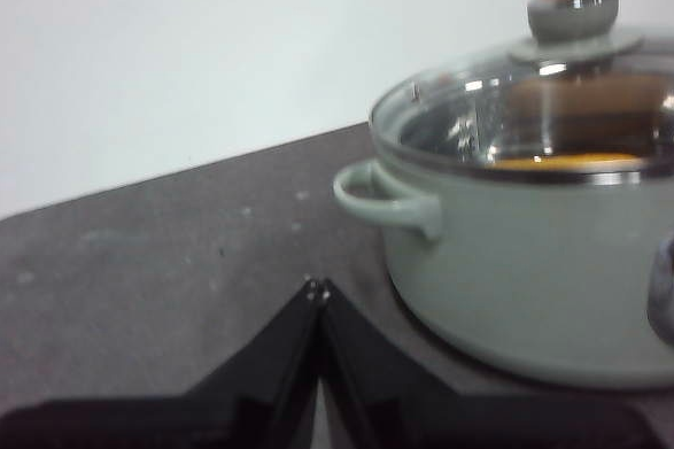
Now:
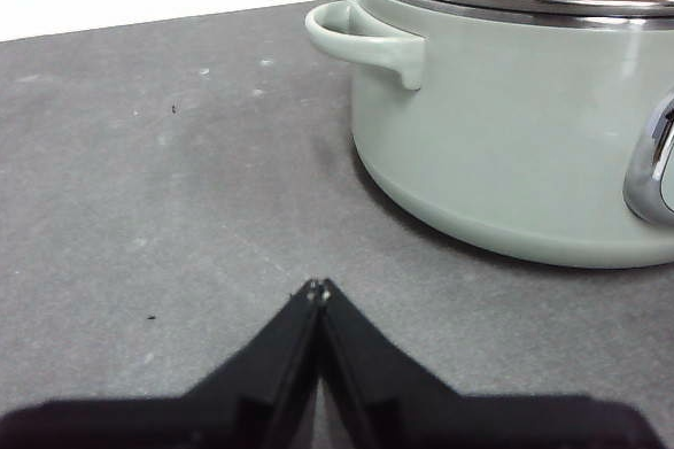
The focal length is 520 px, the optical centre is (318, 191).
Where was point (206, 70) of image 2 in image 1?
[248, 210]
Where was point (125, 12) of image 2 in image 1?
[172, 161]
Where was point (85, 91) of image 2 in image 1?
[141, 242]
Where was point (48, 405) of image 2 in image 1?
on the gripper
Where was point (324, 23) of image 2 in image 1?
[349, 185]
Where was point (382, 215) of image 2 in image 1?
[427, 347]
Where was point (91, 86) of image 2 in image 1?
[146, 237]
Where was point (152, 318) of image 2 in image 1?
out of view
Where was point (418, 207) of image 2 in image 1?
[459, 341]
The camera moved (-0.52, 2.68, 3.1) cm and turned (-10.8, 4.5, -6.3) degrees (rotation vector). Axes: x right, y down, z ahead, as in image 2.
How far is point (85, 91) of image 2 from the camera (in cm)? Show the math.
Match in image 1: (141, 242)
Lens distortion: small
Corrected for the turn = (141, 242) rotated by (10.8, -4.5, 6.3) degrees = (94, 121)
Parallax in y = 121 − 91 = 30 px
Pixels from centre = 121 − 191 = -70 px
Depth = (focal length × move down − pixels from centre × move ahead) ÷ parallax = (520 × 2.68 − (-70) × 3.1) ÷ 30 = (1393.6 − (-217)) ÷ 30 = 1610.6 ÷ 30 = 53.7 cm
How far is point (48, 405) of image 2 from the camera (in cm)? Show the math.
Match in image 1: it moves with the camera, so can't triangulate
Depth by eye ≈ 5.7 cm
